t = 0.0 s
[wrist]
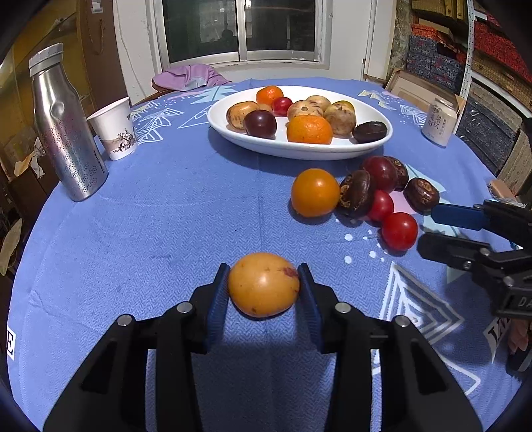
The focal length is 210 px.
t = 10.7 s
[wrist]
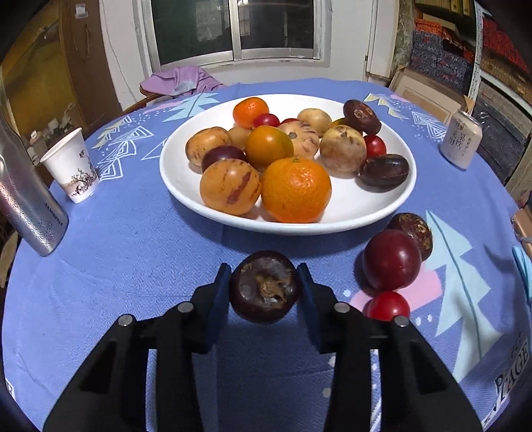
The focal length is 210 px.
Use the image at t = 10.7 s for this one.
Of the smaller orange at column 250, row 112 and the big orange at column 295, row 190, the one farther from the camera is the smaller orange.
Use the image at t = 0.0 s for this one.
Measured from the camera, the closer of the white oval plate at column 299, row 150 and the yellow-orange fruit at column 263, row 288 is the yellow-orange fruit.
